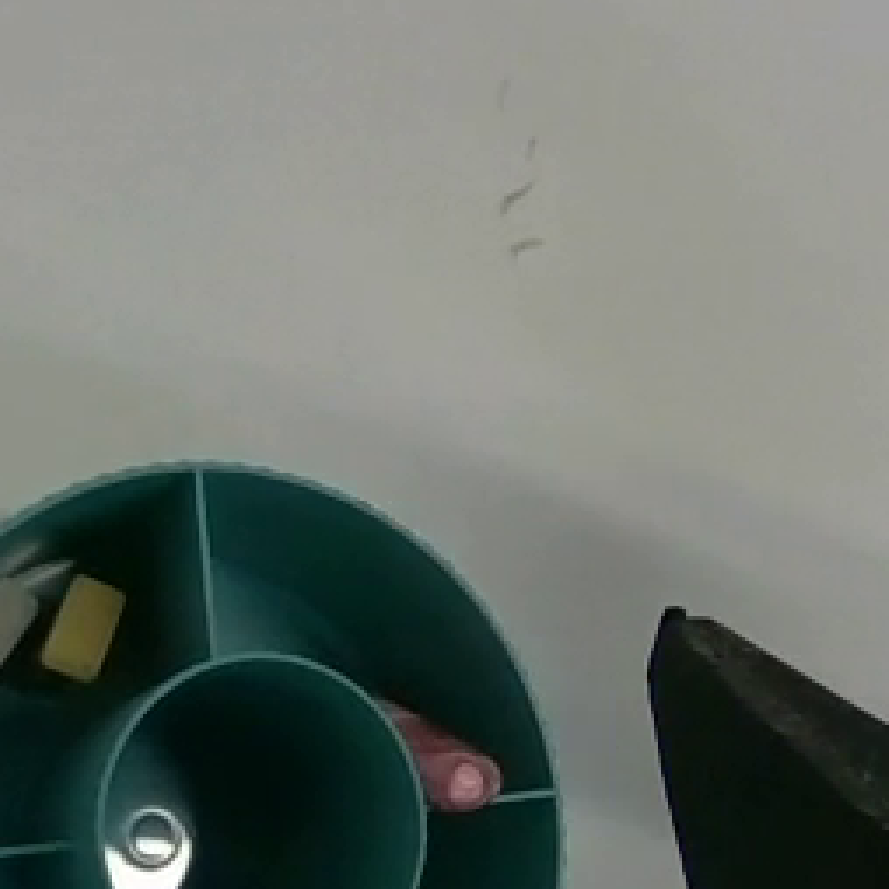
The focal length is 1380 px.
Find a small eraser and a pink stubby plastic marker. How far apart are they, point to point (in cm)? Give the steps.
Small eraser: pixel (92, 610), depth ≈ 30.8 cm
Pink stubby plastic marker: pixel (463, 778), depth ≈ 27.9 cm
Gap across the image ≈ 8.7 cm
Depth gap = 30.8 - 27.9 = 2.9 cm
Straight-line distance = sqrt(gap across the image^2 + depth gap^2) = sqrt(8.7^2 + 2.9^2) = 9.2 cm
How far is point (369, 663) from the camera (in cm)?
34.1
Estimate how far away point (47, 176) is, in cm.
39.6
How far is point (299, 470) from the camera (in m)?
0.399
